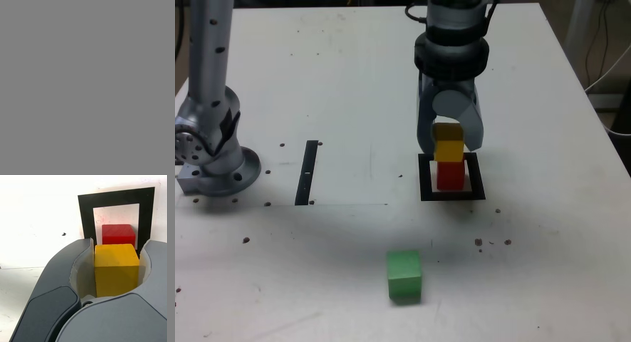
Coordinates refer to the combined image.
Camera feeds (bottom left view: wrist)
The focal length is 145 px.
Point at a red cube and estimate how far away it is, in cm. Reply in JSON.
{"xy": [118, 234], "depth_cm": 17.7}
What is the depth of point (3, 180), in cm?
18.3
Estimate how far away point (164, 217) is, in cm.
19.7
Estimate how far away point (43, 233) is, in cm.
21.9
